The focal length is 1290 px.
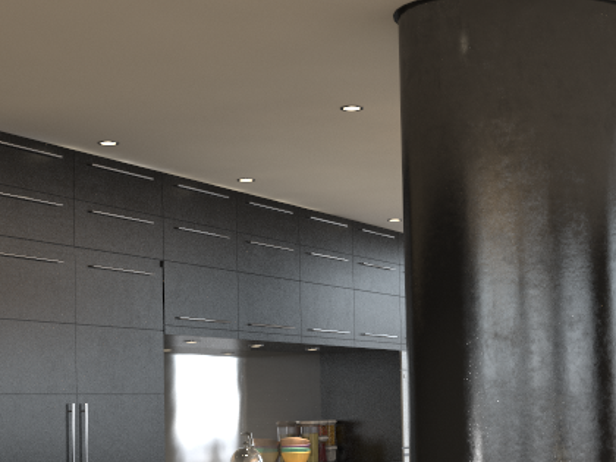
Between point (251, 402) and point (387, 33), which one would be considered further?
point (251, 402)

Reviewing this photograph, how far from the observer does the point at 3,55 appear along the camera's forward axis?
16.0ft

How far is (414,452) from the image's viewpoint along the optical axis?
4.15 m

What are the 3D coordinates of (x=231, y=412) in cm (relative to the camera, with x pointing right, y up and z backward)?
(-52, -123, -870)

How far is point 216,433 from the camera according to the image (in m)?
8.53

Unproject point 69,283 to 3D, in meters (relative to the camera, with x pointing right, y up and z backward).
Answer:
(-1.15, -0.26, -6.39)

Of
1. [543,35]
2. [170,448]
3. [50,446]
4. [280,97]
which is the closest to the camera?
[543,35]

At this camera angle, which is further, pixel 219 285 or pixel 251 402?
pixel 251 402

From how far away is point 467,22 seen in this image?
4.19m

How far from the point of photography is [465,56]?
4175 mm

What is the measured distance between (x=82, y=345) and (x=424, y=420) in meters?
2.74

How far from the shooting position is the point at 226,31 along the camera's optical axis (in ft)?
15.1

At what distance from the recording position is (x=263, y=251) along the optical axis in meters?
7.94

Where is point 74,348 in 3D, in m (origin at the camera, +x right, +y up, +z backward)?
(-1.13, -0.57, -6.37)

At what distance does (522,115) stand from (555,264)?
1.60ft

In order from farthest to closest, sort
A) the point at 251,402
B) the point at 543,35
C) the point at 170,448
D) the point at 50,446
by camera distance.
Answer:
the point at 251,402 > the point at 170,448 > the point at 50,446 > the point at 543,35

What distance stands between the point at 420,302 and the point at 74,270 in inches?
107

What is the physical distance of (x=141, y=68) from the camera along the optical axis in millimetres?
5069

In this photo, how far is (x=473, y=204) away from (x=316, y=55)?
3.59 ft

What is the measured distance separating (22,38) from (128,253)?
227 cm

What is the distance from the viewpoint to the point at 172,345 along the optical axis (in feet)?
26.7

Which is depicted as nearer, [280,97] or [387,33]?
[387,33]

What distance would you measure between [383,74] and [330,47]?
433 mm
